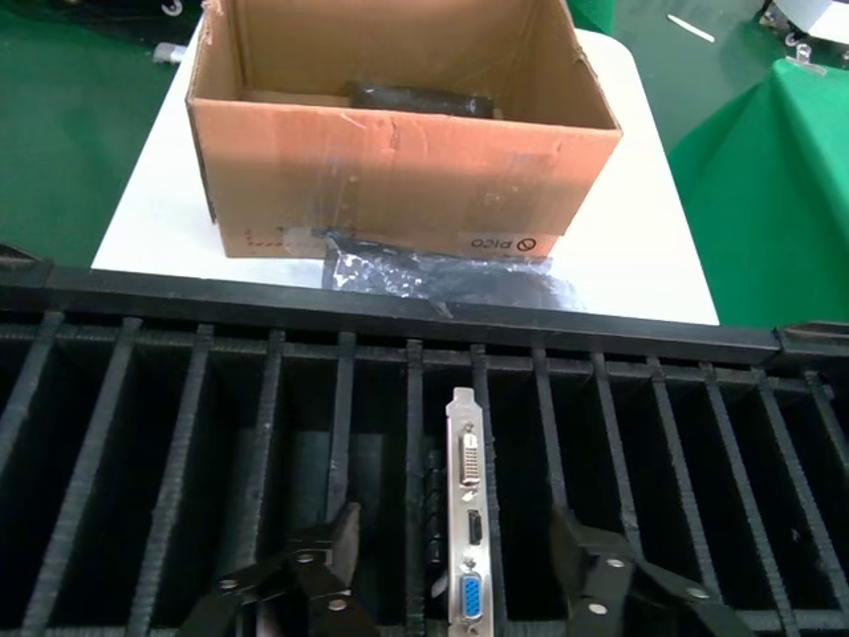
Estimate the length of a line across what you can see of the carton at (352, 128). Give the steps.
Actual size ≈ 30.8 cm
Opposite edges: (193, 128), (617, 128)
Apparent size = 617 − 193 = 424 px
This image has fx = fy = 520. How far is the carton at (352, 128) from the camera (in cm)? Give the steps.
Distance = focal length × actual size / apparent size = 520 × 30.8 / 424 = 37.8 cm
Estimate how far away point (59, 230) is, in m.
1.273
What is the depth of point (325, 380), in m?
0.294
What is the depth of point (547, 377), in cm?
31.2
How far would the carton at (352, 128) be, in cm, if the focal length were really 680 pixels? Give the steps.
Distance = focal length × actual size / apparent size = 680 × 30.8 / 424 = 49.4 cm
